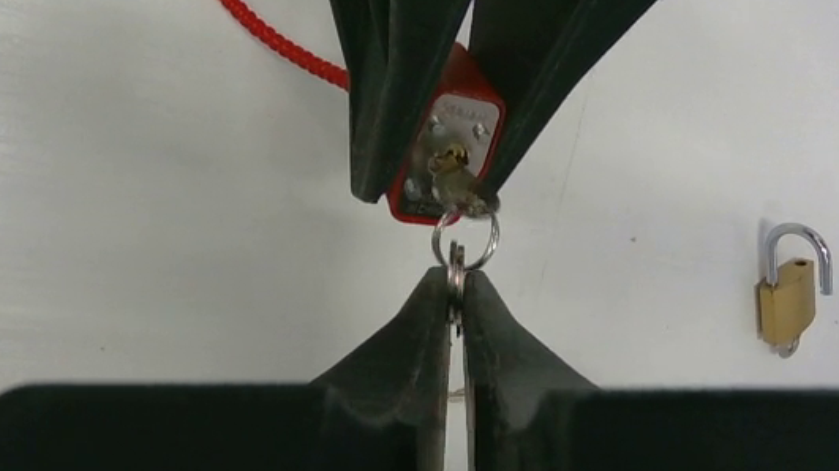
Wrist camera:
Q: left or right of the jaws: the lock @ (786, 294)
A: Right, as far as I can tell.
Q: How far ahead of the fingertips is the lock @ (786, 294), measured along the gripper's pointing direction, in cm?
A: I'd say 12.1 centimetres.
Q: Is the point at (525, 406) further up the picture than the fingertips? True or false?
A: False.
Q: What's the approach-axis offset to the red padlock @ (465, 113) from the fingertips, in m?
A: 0.013 metres in the pointing direction.
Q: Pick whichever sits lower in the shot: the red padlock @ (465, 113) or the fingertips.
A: The fingertips are lower in the shot.
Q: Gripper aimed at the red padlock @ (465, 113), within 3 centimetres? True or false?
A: false
